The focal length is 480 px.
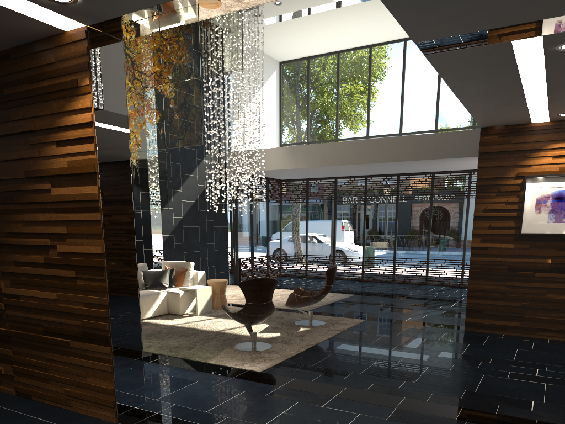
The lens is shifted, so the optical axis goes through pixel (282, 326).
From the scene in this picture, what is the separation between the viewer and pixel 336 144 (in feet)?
34.3

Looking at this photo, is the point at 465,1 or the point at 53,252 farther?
the point at 53,252

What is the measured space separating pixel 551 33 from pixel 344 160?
7371mm

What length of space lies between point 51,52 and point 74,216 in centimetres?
112

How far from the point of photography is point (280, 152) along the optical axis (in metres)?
11.2

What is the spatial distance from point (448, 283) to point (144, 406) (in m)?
9.79

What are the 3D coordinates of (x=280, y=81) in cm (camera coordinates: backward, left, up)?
(-1327, 5, 681)

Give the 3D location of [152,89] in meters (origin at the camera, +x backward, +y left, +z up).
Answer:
(-4.49, 1.23, 2.23)

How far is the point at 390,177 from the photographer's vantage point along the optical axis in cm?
1221

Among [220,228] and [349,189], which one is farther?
[349,189]

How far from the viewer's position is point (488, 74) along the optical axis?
4149mm

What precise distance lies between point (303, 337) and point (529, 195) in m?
3.51

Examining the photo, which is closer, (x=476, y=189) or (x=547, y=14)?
(x=547, y=14)

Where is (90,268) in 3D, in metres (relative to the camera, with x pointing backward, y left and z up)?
(-3.54, 1.43, 0.43)

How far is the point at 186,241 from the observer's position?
10.6 m

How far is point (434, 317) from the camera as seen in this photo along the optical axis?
7961 millimetres

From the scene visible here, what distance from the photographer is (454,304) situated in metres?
9.31

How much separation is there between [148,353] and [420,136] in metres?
7.16

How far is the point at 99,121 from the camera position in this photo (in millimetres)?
3293

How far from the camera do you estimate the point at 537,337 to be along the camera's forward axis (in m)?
6.54

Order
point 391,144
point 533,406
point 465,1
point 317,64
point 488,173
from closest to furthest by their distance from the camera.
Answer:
point 465,1, point 533,406, point 488,173, point 391,144, point 317,64

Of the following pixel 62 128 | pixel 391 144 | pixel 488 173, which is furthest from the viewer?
pixel 391 144

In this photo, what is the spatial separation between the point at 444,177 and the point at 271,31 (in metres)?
5.35
